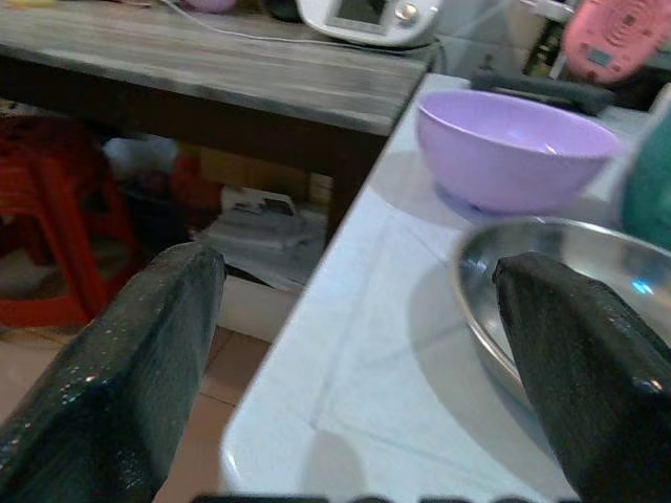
With the steel plate near [596, 249] set to zero depth, the point at [368, 204] sits at 6.6cm.
The straight-line distance between the point at [388, 45] and the steel plate near [596, 249] is 67.6cm.
The distance between the camera and the point at [635, 349] comes out to 6.3cm.
The actual distance between the point at [358, 431] and the point at [535, 186] is close to 19.5cm.
The distance between the camera and the point at [535, 186] comes out to 27.0cm.
